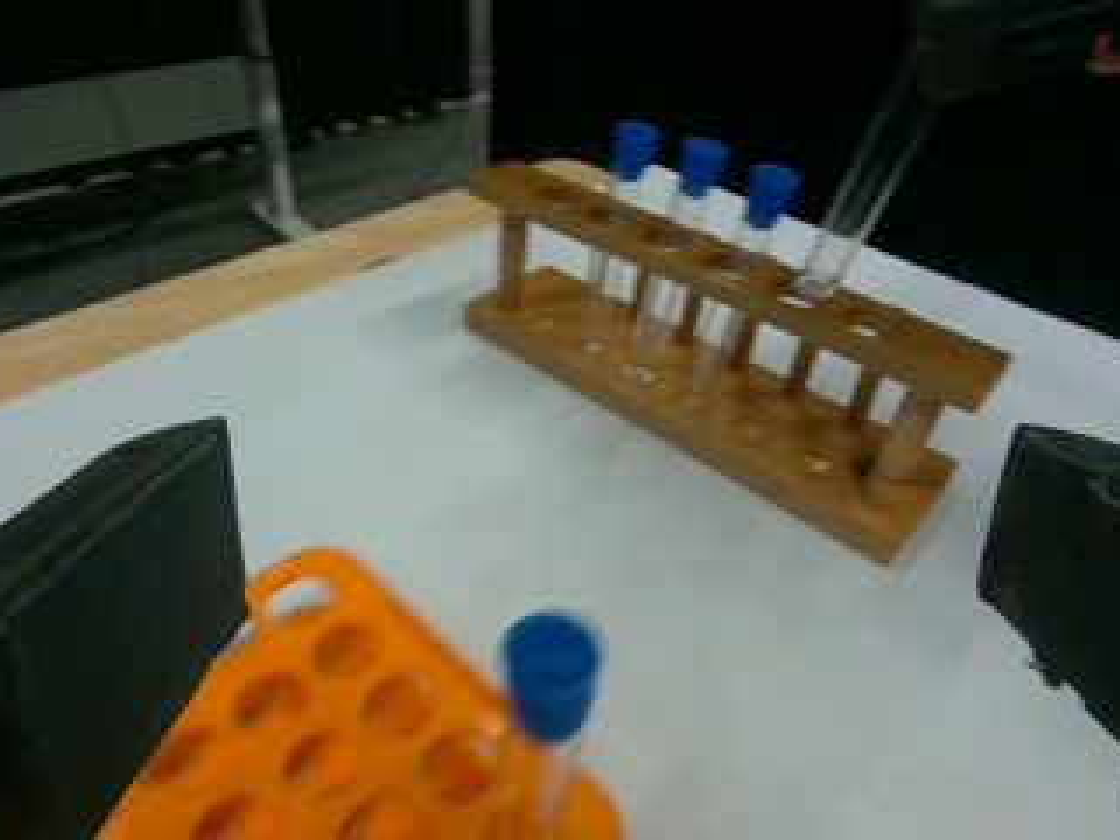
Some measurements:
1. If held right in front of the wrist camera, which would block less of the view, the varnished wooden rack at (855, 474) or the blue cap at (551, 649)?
the blue cap
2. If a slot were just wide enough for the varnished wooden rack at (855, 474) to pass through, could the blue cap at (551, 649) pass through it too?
yes
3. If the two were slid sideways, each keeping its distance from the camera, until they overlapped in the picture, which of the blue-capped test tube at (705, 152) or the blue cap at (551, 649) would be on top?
the blue cap
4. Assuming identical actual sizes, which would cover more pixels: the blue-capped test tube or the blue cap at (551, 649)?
the blue cap
